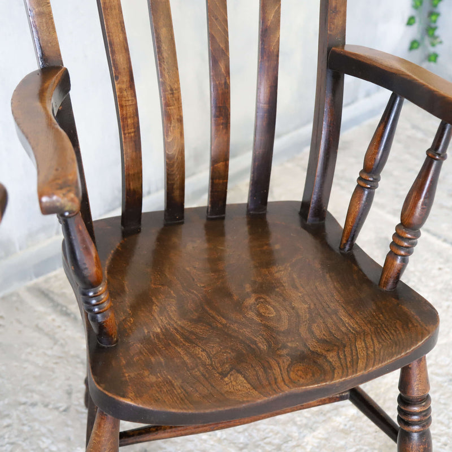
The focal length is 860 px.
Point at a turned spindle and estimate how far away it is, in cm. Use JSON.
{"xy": [370, 172], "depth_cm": 122.4}
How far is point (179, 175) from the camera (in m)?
1.301
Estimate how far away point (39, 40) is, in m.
1.126
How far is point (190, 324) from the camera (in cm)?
113.5
